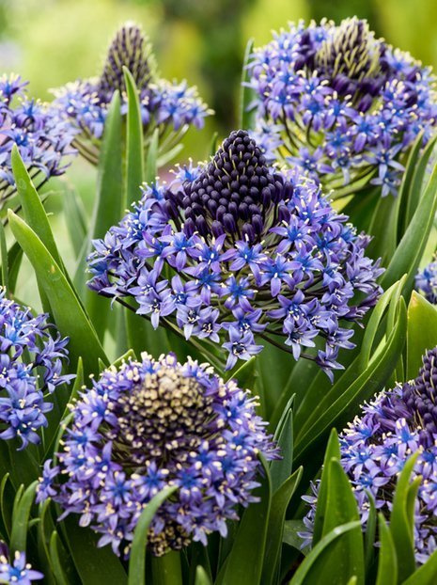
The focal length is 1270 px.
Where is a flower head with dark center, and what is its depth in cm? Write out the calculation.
Pixel: (241, 260)
Opposite edges: (111, 231), (379, 288)
Apparent span = √((379 − 111)² + (288 − 231)²) = 274 px
Physical span ≈ 13.4 cm
Distance = focal length × physical span / apparent span = 1270 × 13.4 / 274 = 62.1 cm
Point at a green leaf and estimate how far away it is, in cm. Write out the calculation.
Pixel: (104, 206)
Opposite edges: (99, 336), (117, 91)
Apparent span = √((117 − 99)² + (336 − 91)²) = 246 px
Physical span ≈ 14.9 cm
Distance = focal length × physical span / apparent span = 1270 × 14.9 / 246 = 76.9 cm
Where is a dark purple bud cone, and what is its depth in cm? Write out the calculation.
Pixel: (234, 193)
Opposite edges: (202, 235), (262, 154)
Apparent span = √((262 − 202)² + (235 − 154)²) = 101 px
Physical span ≈ 4.9 cm
Distance = focal length × physical span / apparent span = 1270 × 4.9 / 101 = 61.6 cm
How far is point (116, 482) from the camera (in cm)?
52.6
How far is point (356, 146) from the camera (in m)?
0.74
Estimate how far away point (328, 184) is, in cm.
78.5
